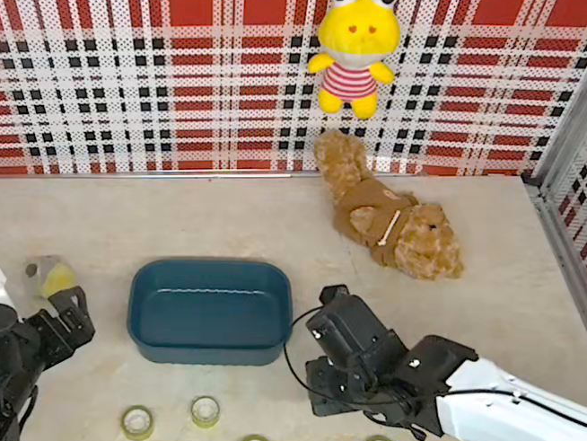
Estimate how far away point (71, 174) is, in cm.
129.2
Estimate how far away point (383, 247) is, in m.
1.044
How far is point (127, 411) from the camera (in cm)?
93.5
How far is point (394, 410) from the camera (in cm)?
60.3
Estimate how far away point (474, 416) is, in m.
0.553
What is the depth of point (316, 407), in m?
0.761
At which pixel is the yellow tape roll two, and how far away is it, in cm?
(205, 411), 93.9 cm
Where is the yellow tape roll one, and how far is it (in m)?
(136, 423), 0.924 m
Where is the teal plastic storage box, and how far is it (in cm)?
(194, 313), 105.8 cm
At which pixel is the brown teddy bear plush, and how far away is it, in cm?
(407, 235), 103.7 cm
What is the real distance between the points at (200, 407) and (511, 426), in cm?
49.4
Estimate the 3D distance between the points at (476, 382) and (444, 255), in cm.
47.1
